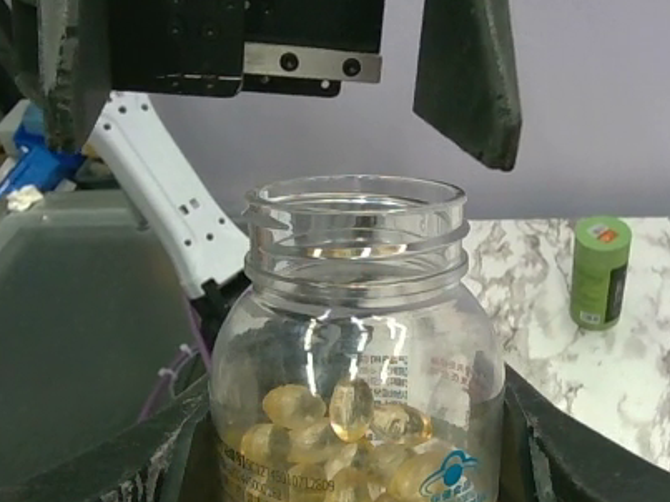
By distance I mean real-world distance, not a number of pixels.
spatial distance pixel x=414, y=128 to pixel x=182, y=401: 0.688 metres.
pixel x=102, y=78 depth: 0.163 metres.
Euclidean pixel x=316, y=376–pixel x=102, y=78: 0.106 metres.
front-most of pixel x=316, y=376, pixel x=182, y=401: Pixel x=316, y=376.
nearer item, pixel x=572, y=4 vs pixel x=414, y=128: Pixel x=572, y=4.
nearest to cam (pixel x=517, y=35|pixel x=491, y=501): Pixel x=491, y=501.
